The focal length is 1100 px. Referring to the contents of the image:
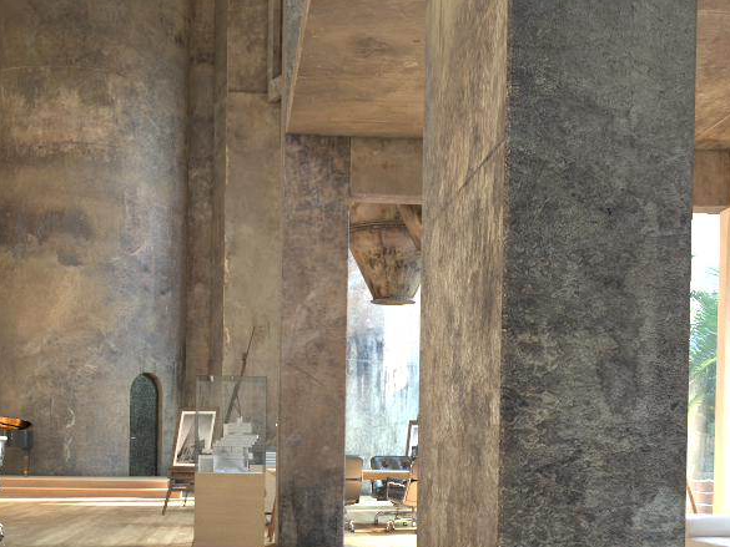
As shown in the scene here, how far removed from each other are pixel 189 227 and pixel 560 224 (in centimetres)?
2360

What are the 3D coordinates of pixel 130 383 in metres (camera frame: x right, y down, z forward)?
(-5.07, 2.34, 23.49)

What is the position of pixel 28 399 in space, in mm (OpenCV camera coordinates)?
(-7133, 2621, 22864)

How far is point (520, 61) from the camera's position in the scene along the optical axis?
2656 millimetres

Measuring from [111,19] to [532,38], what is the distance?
2305 centimetres

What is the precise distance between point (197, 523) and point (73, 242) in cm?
1551

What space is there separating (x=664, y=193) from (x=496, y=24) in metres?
0.57

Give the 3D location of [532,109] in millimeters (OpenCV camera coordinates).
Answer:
(380, -367, 2641)

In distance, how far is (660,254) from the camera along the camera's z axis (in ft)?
8.61

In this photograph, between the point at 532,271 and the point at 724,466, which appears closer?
the point at 532,271

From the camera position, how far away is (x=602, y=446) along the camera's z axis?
2.54 metres

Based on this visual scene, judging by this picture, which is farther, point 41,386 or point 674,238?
point 41,386

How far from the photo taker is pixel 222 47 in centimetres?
2598

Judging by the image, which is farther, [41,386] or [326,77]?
[41,386]

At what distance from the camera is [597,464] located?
2.53 m

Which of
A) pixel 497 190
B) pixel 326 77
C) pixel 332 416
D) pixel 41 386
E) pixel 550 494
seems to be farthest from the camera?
pixel 41 386

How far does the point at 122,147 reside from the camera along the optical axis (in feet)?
79.3

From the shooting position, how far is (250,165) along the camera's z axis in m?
17.5

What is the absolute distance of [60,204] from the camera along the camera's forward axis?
23517 millimetres

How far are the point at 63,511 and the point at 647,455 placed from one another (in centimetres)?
1408

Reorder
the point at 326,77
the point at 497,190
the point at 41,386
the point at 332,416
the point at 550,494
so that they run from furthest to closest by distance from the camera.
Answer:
the point at 41,386 > the point at 332,416 > the point at 326,77 > the point at 497,190 > the point at 550,494

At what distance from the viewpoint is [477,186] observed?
290 centimetres

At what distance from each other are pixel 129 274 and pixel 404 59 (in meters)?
16.2
